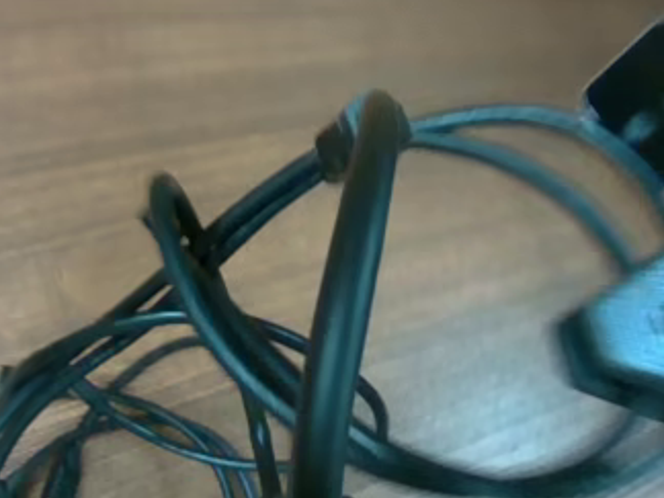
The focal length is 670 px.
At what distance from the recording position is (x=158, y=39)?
17.61 inches

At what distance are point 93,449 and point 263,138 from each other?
22.4cm

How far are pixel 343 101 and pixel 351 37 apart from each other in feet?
0.209

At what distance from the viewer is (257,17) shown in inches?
19.26

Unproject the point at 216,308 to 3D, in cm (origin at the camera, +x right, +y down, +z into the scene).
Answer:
(-2.5, 1.3, 13.9)

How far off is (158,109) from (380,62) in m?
0.180

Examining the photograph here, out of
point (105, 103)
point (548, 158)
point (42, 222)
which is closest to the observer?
point (42, 222)

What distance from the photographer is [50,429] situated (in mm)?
317

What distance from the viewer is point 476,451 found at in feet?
1.305

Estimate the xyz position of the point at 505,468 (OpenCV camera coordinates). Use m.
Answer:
(0.106, 0.134, 0.401)

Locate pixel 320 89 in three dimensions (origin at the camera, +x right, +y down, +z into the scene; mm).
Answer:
(-9, -113, 481)

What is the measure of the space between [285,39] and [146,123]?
132 mm

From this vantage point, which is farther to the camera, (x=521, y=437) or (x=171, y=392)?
(x=521, y=437)

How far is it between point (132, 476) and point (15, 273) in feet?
0.405

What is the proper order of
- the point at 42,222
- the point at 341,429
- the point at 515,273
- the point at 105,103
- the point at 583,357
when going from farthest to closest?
1. the point at 515,273
2. the point at 105,103
3. the point at 42,222
4. the point at 583,357
5. the point at 341,429

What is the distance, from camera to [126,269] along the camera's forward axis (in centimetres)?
36.9

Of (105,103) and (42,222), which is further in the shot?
(105,103)

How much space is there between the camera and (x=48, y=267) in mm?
353

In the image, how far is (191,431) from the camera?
33.4cm

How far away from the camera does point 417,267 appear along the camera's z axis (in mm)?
442

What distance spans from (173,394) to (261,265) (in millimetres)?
96

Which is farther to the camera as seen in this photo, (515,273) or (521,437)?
(515,273)

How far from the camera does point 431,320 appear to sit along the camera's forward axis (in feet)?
1.405
